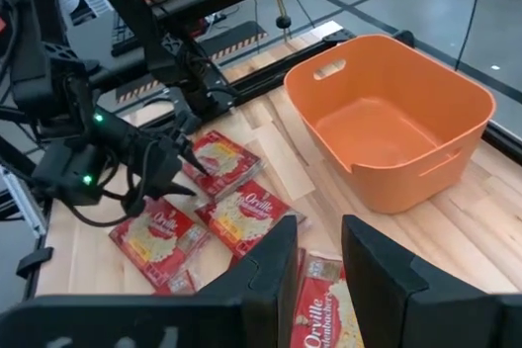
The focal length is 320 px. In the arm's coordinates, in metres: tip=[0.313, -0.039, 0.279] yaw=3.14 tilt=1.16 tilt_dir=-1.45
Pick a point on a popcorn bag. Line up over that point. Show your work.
Popcorn bag: at (159, 238)
Where the gripper would land: below the image
Gap right in the image ≈ -0.294 m
Gap up in the image ≈ 0.211 m
Image right, in the arm's axes = (cos(yaw), sin(yaw)) = (cos(3.14), sin(3.14)) = (-1.000, 0.002)
Image up, in the arm's axes = (-sin(yaw), cos(yaw)) = (-0.002, -1.000)
Move = gap right × image right + gap up × image up = -0.294 × (-1.000, 0.002) + 0.211 × (-0.002, -1.000) = (0.294, -0.212) m
New position = tip + move = (0.313, -0.039) + (0.294, -0.212) = (0.607, -0.251) m
Length of the move = √(0.294² + (-0.212)²) = 0.362 m
Lined up before moving (within 0.02 m)? 0.362 ≥ 0.02, so no
